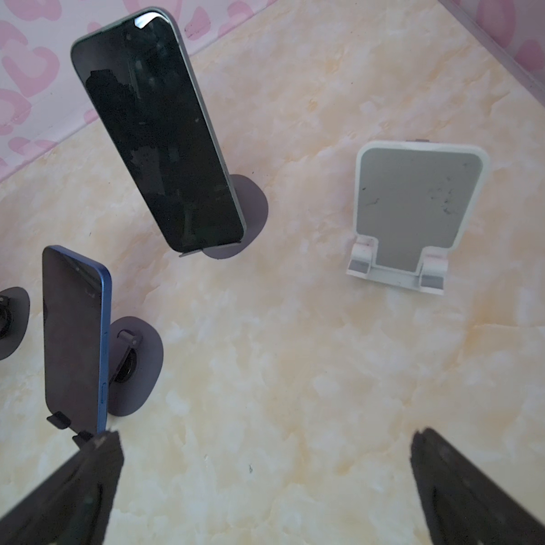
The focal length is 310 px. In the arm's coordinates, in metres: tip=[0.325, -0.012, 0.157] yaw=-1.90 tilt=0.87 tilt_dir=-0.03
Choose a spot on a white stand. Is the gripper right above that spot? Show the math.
White stand: pixel (417, 212)
Where the gripper would land: (327, 416)
Offset right in the image ~ 0.072 m
Offset up in the image ~ 0.111 m
Image right, in the arm's axes = (cos(yaw), sin(yaw)) = (cos(-1.90), sin(-1.90)) = (-0.323, -0.946)
Image up, in the arm's axes = (-sin(yaw), cos(yaw)) = (0.946, -0.323)
Move = offset right * image right + offset up * image up = 0.072 * (-0.323, -0.946) + 0.111 * (0.946, -0.323) = (0.082, -0.104) m
Target = tip + move = (0.325, -0.012) + (0.082, -0.104) = (0.407, -0.116) m
Length of the move = sqrt(0.082**2 + (-0.104)**2) = 0.132 m
Lined up (within 0.02 m)? 0.132 >= 0.02, so no
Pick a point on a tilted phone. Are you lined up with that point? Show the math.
Tilted phone: pixel (76, 339)
Where the gripper would land: (327, 416)
Offset right in the image ~ -0.180 m
Offset up in the image ~ 0.053 m
Image right, in the arm's axes = (cos(yaw), sin(yaw)) = (cos(-1.90), sin(-1.90)) = (-0.323, -0.946)
Image up, in the arm's axes = (-sin(yaw), cos(yaw)) = (0.946, -0.323)
Move = offset right * image right + offset up * image up = -0.180 * (-0.323, -0.946) + 0.053 * (0.946, -0.323) = (0.108, 0.153) m
Target = tip + move = (0.325, -0.012) + (0.108, 0.153) = (0.433, 0.141) m
Length of the move = sqrt(0.108**2 + 0.153**2) = 0.187 m
Lined up (within 0.02 m)? 0.187 >= 0.02, so no
